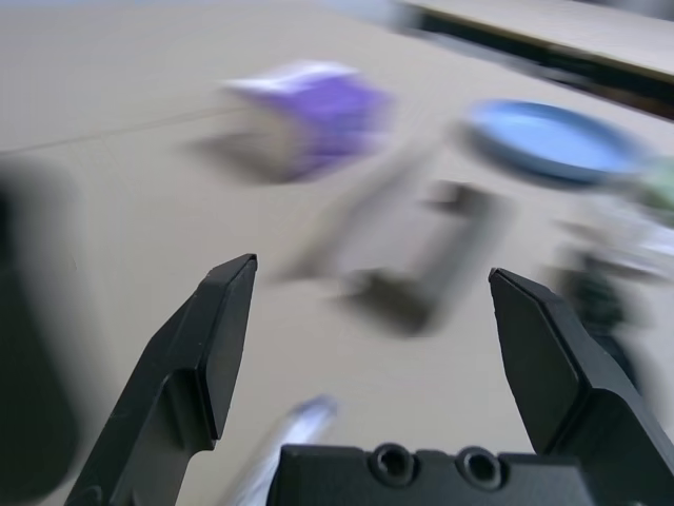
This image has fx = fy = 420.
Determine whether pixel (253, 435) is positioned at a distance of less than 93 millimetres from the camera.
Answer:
Nope.
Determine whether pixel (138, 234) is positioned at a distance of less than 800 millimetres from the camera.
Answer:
Yep.
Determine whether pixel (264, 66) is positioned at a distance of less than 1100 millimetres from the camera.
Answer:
Yep.
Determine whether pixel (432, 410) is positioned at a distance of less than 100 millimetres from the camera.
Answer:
Nope.
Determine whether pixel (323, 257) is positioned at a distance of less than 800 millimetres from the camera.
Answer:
Yep.
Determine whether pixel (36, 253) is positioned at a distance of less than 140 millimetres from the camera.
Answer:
Nope.
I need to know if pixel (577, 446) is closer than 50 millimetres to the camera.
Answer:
Nope.
